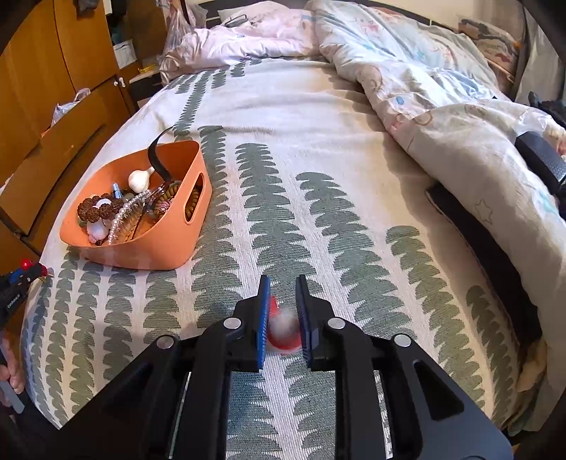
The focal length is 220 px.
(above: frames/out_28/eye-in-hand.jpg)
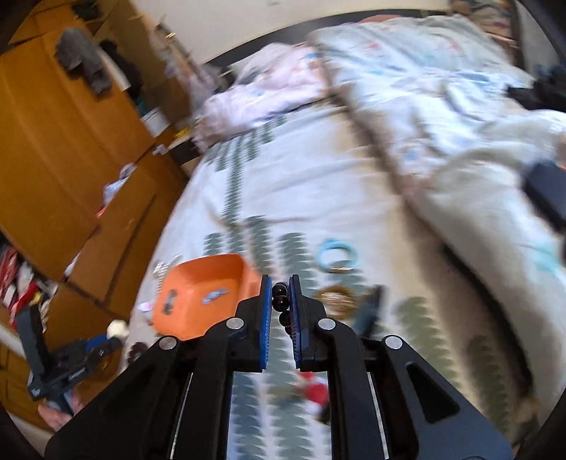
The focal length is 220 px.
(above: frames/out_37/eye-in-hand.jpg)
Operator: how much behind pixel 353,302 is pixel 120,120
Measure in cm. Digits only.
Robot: 84.8
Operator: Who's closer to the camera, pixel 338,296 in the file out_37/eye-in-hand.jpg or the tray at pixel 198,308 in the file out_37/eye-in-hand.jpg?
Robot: pixel 338,296 in the file out_37/eye-in-hand.jpg
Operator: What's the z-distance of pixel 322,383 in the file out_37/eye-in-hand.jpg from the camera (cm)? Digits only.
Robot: 20.5
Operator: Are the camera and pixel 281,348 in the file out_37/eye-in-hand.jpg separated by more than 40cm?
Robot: nope
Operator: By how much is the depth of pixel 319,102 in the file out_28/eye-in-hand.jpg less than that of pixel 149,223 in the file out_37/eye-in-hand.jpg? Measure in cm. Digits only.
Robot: 79.5
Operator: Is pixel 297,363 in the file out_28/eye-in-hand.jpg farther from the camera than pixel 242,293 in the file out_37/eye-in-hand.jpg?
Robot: nope
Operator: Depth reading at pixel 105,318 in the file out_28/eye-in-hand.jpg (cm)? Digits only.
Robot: 17.2
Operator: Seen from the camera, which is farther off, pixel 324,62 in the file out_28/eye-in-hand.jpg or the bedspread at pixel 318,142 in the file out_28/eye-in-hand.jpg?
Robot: pixel 324,62 in the file out_28/eye-in-hand.jpg
